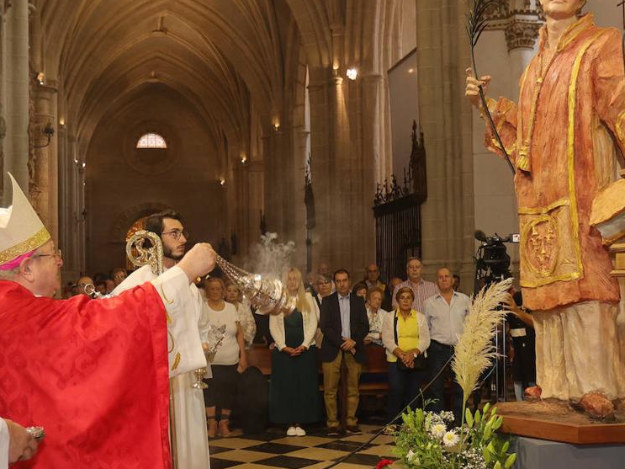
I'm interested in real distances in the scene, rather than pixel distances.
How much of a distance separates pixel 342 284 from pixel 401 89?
10571 mm

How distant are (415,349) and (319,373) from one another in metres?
1.46

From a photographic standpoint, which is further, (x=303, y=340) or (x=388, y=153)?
(x=388, y=153)

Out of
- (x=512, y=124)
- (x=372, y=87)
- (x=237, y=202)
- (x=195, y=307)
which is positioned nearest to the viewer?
(x=195, y=307)

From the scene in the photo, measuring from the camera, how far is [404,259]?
54.4 feet

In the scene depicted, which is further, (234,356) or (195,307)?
(234,356)

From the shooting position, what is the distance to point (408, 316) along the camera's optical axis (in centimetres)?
877

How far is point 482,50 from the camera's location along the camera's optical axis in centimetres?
1118

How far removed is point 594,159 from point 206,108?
123ft

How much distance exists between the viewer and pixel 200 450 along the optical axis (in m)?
4.50

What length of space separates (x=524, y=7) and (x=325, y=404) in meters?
5.45

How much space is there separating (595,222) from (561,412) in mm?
828

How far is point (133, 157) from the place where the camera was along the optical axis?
4126cm

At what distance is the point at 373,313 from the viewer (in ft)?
33.0

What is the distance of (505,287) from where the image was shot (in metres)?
3.64

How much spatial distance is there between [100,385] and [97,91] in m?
35.9

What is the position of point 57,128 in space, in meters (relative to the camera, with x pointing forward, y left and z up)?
(23.92, 7.05, 2.93)

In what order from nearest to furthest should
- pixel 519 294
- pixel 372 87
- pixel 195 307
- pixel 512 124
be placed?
pixel 195 307, pixel 512 124, pixel 519 294, pixel 372 87

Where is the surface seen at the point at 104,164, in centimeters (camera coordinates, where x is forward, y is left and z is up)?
(4118, 988, 332)

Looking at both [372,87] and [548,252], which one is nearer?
[548,252]

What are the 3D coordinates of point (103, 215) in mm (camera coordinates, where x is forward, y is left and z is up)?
(40637, 9806, 913)

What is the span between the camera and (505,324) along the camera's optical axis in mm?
7439

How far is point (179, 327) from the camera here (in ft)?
10.7
